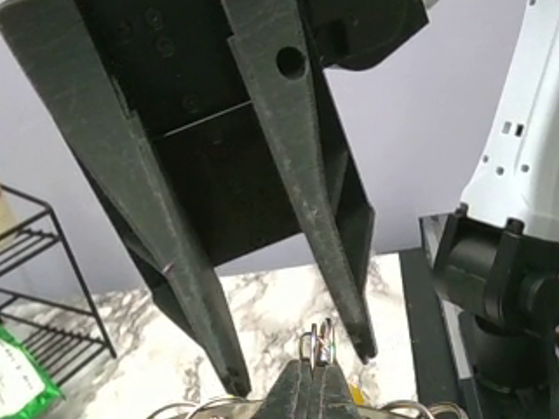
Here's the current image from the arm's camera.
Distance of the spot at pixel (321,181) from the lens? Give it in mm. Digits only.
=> 181
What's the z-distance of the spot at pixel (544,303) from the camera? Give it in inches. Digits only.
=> 17.6
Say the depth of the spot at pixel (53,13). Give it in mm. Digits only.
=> 188
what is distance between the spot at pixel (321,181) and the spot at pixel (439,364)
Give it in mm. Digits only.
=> 442
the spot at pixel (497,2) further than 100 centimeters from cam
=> nope
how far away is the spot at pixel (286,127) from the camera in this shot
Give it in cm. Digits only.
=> 18.5
